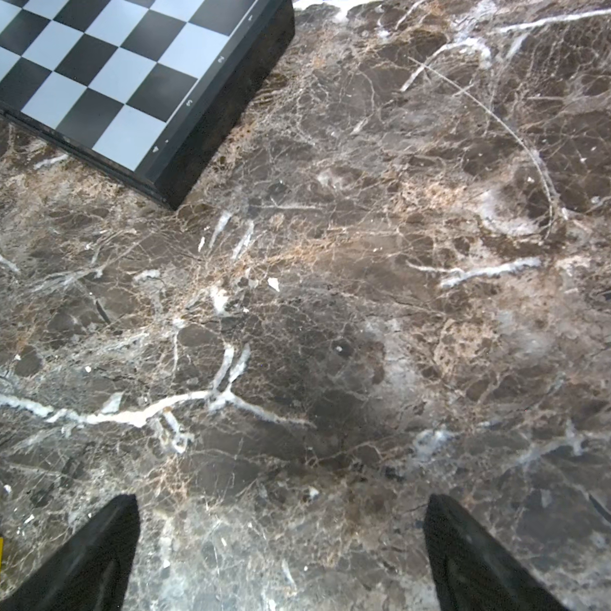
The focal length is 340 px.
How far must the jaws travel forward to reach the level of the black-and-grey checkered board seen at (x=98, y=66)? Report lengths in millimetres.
189
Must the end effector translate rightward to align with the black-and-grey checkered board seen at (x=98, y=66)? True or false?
False.
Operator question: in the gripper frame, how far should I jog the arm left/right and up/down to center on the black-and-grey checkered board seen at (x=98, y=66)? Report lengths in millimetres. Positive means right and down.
[-113, -120]
